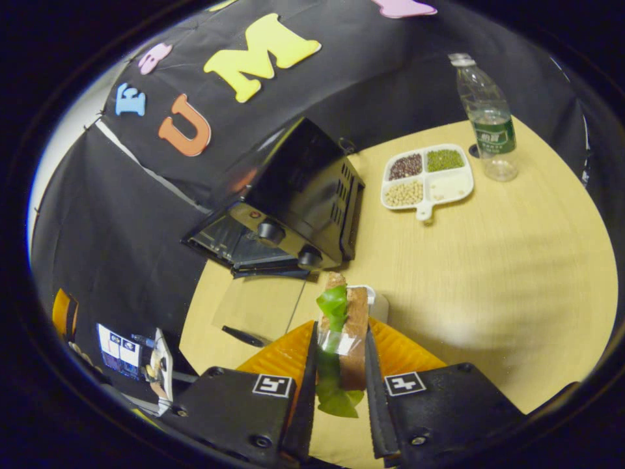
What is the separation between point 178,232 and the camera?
995mm

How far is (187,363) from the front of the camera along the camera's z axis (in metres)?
0.862

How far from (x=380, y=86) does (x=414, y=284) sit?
54.2 cm

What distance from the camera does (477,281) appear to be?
173 millimetres

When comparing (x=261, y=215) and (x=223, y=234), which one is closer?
(x=261, y=215)

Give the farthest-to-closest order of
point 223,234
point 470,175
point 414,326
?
point 223,234 → point 470,175 → point 414,326

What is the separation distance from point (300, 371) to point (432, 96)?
0.643 meters

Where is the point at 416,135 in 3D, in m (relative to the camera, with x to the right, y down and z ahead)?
(0.247, -0.280, 0.414)

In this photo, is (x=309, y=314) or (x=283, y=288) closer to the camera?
(x=309, y=314)

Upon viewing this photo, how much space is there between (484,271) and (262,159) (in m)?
0.314

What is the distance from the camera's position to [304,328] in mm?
121

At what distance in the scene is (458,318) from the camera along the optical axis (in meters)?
0.166

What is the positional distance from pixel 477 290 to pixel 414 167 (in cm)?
26.8

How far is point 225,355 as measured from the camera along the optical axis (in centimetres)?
41.4

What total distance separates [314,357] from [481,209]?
28.2 centimetres

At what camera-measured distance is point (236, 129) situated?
2.181 feet

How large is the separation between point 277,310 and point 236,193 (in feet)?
0.858

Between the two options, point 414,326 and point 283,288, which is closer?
point 414,326

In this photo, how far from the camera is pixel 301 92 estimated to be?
480mm

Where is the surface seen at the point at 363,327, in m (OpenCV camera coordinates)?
(0.029, 0.063, 0.110)

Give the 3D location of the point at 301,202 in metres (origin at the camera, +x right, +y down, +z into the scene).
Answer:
(-0.015, -0.045, 0.261)

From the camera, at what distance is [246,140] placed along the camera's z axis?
70.2cm

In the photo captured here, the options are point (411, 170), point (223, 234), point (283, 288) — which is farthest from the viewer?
point (223, 234)
